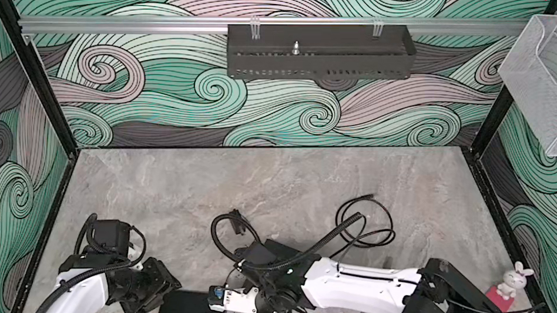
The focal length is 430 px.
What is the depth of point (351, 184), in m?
1.169
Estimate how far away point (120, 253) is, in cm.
72.2
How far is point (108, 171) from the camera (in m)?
1.199
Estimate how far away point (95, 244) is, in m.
0.704
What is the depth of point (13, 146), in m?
1.002
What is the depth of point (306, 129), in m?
1.262
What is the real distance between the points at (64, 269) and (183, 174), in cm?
60.5
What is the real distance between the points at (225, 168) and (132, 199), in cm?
26.7
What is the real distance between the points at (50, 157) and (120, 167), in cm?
18.8
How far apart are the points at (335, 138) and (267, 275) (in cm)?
65.7
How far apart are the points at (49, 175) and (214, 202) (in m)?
0.466
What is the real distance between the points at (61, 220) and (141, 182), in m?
0.220
